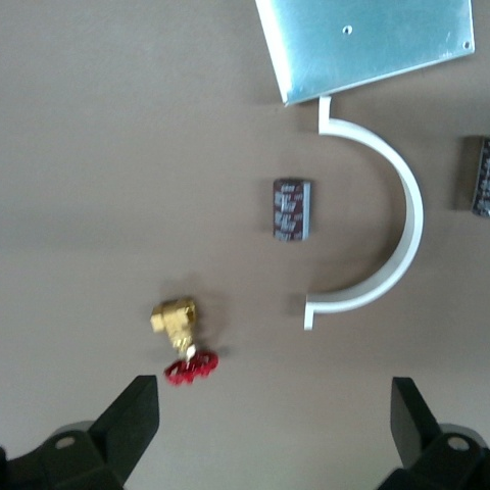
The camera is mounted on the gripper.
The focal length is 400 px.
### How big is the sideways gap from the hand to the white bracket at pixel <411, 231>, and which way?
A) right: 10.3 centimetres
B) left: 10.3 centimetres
A

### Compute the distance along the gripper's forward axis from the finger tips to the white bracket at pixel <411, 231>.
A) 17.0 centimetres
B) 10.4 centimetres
A

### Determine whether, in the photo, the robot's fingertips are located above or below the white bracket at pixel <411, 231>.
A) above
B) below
B

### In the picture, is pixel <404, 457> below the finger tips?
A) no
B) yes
B

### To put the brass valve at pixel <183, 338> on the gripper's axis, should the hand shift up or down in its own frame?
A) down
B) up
A

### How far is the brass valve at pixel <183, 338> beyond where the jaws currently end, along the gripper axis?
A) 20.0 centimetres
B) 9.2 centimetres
A

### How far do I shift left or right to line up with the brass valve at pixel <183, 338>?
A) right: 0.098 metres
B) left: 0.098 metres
B

